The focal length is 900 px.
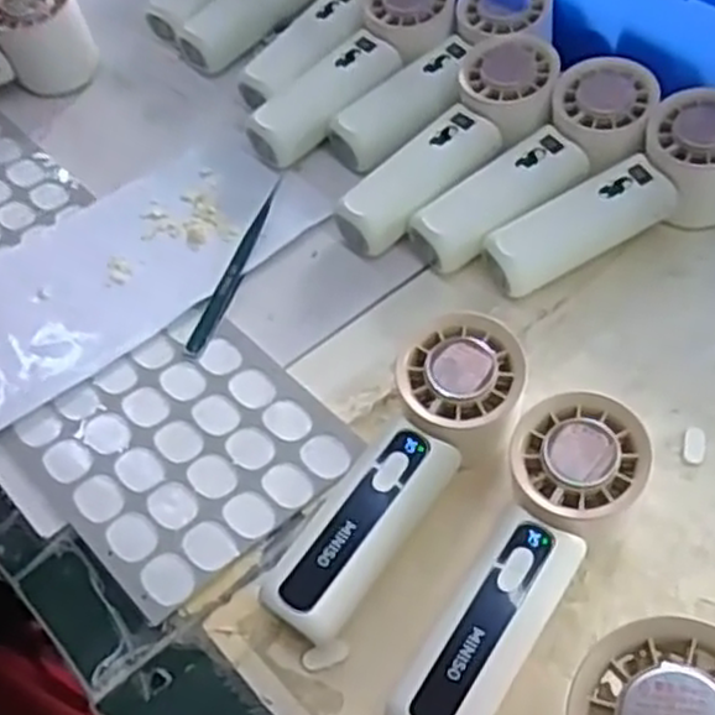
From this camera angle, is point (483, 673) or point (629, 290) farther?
point (629, 290)

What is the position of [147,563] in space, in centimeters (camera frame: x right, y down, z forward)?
(-9.6, 9.5, 41.2)

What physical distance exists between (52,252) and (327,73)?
0.674ft

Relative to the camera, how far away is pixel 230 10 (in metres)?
0.660

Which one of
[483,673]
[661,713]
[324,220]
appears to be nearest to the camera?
[661,713]

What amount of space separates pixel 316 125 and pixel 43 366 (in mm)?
222

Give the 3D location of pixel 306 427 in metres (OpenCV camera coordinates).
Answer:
(-0.026, 0.035, 0.450)

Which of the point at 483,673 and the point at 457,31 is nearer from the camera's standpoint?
the point at 483,673

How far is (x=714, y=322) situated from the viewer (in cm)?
46.5

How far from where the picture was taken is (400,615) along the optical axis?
1.258 feet

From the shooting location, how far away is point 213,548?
0.412 m

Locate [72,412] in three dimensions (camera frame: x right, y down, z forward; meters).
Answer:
(-0.147, 0.029, 0.473)

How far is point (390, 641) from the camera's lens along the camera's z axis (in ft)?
1.237

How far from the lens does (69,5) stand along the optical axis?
0.645 metres

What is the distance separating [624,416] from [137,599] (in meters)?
0.229

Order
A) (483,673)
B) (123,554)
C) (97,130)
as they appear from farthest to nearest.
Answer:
(97,130), (123,554), (483,673)

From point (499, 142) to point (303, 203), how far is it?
4.82 inches

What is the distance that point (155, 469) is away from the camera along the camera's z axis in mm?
444

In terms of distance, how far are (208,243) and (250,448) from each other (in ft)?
0.503

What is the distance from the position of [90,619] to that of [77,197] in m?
0.285

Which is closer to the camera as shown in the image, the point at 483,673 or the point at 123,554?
the point at 483,673

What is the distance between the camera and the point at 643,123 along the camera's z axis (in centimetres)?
50.2

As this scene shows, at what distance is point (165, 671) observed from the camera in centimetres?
37.9
